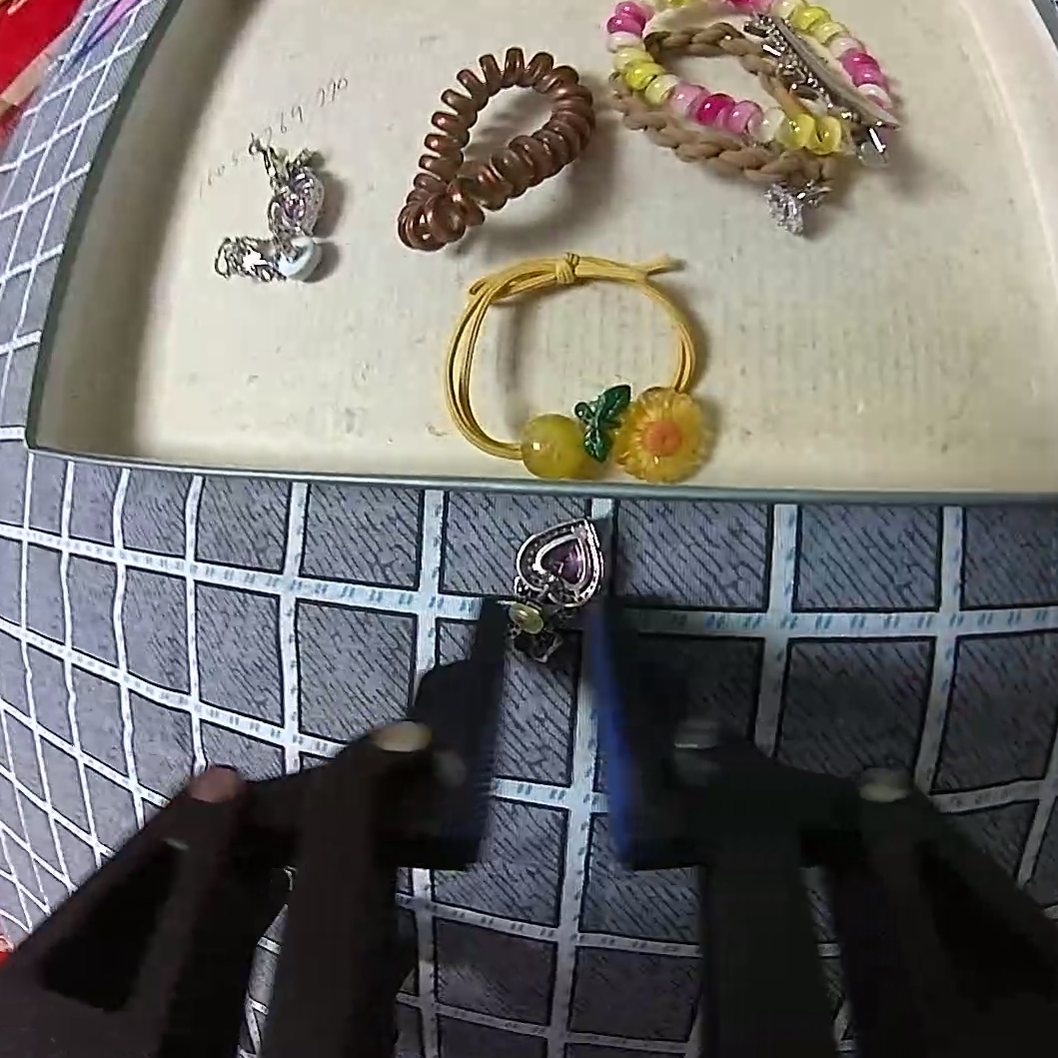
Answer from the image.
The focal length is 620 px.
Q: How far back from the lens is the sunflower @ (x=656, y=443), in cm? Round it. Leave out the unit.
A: 12
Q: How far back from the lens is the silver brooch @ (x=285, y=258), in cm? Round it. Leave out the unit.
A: 15
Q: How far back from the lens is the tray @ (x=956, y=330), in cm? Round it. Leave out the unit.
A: 11
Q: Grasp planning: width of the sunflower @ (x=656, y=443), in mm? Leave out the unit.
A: 18
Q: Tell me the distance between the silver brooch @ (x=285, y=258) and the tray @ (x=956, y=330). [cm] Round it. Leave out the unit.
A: 17
